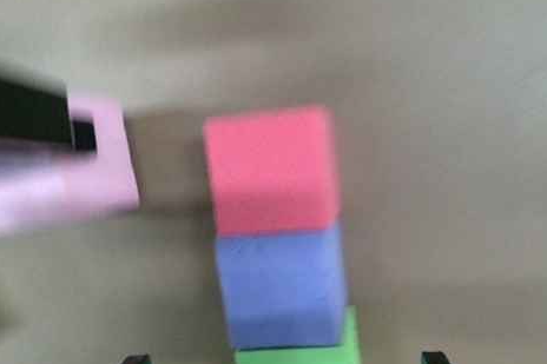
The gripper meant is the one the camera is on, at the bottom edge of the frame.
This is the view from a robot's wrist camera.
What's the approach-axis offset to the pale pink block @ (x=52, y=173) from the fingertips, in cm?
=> 6.7 centimeters.
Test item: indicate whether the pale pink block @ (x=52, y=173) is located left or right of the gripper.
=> Left.
